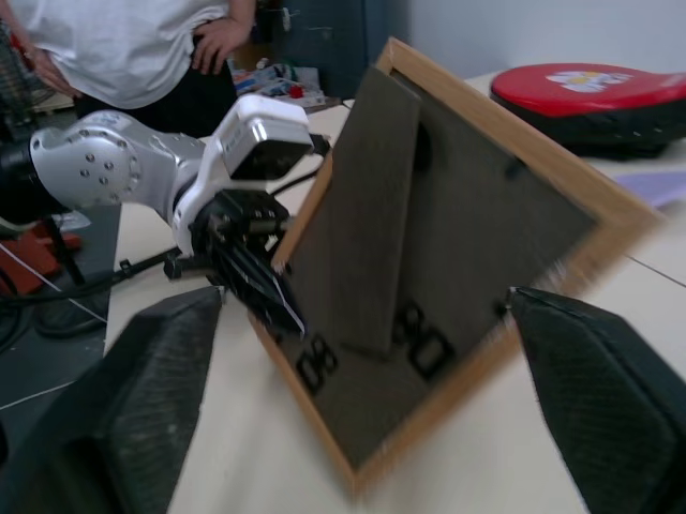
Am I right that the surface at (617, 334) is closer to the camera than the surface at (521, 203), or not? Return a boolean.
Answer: true
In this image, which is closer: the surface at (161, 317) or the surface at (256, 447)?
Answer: surface at (161, 317)
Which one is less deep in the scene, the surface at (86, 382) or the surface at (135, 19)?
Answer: surface at (86, 382)
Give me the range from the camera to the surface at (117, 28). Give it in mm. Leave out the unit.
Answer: 863
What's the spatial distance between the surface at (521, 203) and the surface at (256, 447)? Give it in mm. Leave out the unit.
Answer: 191
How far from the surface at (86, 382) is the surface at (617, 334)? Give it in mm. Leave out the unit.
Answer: 84
